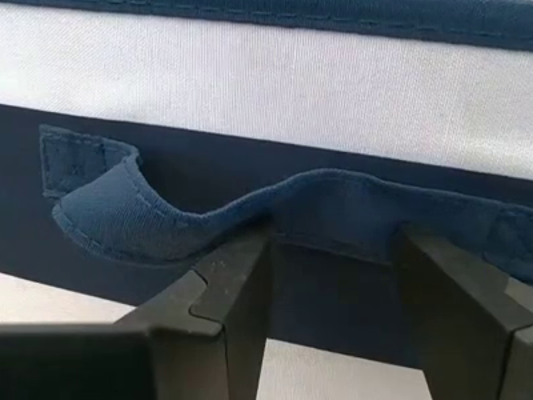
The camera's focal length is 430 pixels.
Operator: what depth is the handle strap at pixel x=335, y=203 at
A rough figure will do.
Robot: The handle strap at pixel x=335, y=203 sits about 10 centimetres away.
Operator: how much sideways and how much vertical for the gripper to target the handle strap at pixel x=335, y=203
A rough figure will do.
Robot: Shift it 0 centimetres left and 1 centimetre up.
